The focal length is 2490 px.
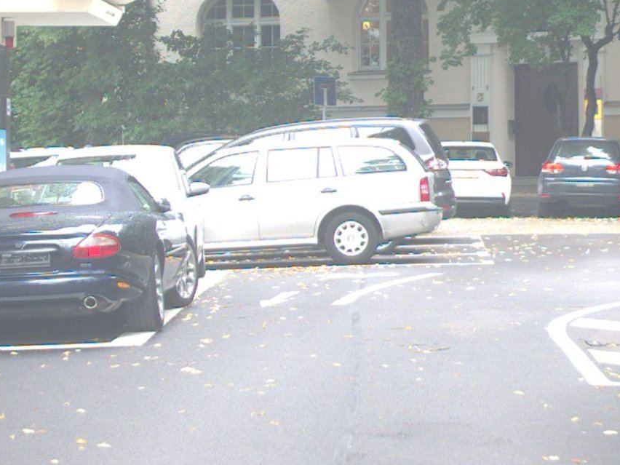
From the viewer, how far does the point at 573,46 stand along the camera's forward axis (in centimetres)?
5568

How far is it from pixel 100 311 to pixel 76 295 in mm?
243

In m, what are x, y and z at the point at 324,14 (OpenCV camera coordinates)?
(0.33, -5.10, 58.68)

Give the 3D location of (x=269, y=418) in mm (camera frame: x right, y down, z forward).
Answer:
(-211, 970, 13196)

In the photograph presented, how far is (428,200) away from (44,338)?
404 inches

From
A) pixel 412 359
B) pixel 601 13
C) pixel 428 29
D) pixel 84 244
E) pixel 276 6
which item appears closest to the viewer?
pixel 412 359

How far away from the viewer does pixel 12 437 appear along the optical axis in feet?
41.2

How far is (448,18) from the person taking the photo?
56908 mm

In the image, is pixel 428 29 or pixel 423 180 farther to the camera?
pixel 428 29

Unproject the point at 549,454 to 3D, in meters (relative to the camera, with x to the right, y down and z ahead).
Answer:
(1.13, 1.05, 11.81)

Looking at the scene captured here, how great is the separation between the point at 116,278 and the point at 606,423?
18.8 feet

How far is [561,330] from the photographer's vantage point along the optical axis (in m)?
18.5

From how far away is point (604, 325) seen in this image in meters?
18.9

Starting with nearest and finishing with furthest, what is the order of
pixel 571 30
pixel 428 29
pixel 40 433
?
pixel 40 433
pixel 428 29
pixel 571 30

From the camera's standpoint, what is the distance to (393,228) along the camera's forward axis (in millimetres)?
28709

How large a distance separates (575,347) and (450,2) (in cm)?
4020

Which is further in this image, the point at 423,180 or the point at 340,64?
the point at 340,64

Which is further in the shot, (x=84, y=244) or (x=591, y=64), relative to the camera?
(x=591, y=64)

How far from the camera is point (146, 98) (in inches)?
2071

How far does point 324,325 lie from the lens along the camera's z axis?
1904 centimetres

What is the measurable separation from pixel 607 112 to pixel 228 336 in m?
37.4

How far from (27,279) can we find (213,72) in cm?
3356

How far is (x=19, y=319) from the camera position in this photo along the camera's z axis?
60.4 feet
